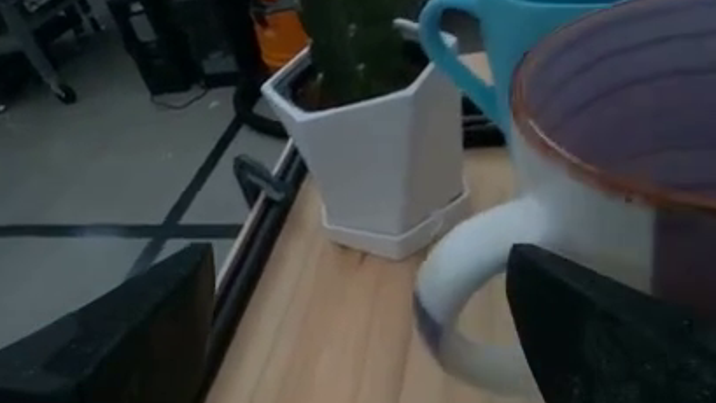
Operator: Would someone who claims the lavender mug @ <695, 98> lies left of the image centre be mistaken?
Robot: yes
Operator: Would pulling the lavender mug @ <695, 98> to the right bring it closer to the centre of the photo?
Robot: no
